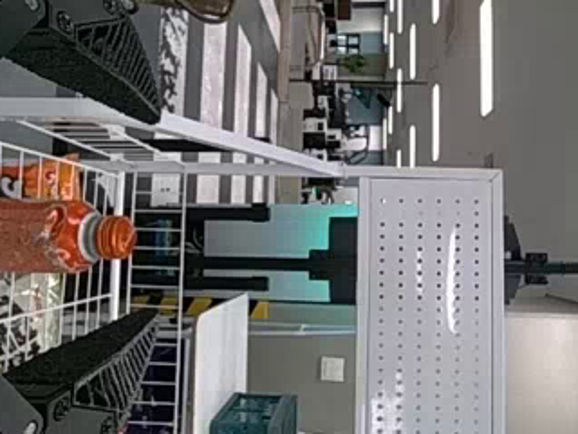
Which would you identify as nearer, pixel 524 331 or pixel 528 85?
pixel 524 331

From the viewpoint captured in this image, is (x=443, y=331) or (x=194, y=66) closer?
(x=443, y=331)

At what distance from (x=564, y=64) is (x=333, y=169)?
9.496 feet

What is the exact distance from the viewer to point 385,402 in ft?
1.646

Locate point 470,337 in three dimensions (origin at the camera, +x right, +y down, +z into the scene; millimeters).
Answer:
(237, 157, 496)

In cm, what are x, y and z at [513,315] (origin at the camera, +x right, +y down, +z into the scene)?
(118.0, 51.8, 197.4)

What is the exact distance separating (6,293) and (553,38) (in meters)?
3.435

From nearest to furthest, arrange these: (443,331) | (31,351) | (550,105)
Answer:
(443,331), (31,351), (550,105)

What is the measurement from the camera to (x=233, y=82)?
401.5cm

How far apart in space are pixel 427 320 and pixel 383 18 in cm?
769.7

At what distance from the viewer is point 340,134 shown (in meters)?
6.961

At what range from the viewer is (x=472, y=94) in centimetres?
431.0

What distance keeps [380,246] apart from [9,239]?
0.396m

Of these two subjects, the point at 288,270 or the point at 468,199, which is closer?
the point at 468,199

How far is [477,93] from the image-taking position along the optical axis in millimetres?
4142

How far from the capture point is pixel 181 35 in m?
2.830

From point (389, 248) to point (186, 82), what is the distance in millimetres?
2776

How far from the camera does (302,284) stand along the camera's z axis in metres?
2.221

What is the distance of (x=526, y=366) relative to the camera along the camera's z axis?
1948 mm

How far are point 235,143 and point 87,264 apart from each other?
0.174 meters

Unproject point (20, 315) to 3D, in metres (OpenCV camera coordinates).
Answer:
(-0.364, 0.134, 0.551)

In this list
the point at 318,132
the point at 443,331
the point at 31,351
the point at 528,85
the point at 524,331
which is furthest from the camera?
the point at 318,132

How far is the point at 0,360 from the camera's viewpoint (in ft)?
1.755
